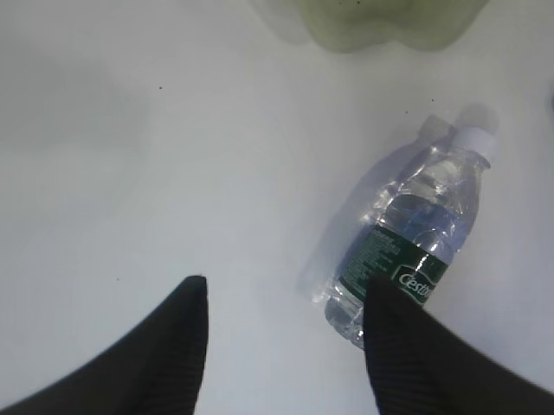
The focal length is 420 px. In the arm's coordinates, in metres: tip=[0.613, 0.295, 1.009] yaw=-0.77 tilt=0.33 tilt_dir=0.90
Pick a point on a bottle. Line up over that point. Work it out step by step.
Bottle: pixel (420, 220)
Going straight down, the gripper lands at: (291, 220)
Error right in the picture ≈ 0.090 m
Error up in the picture ≈ 0.005 m
Picture right, in the arm's axes = (cos(yaw), sin(yaw)) = (cos(-0.77), sin(-0.77)) = (0.718, -0.696)
Picture up, in the arm's axes = (-sin(yaw), cos(yaw)) = (0.696, 0.718)
Move = error right × picture right + error up × picture up = 0.090 × (0.718, -0.696) + 0.005 × (0.696, 0.718) = (0.068, -0.059) m
New position = tip + move = (0.613, 0.295) + (0.068, -0.059) = (0.681, 0.236) m
Distance to move = √(0.068² + (-0.059)²) = 0.090 m
Lined up before moving (within 0.02 m)? 0.090 ≥ 0.02, so no
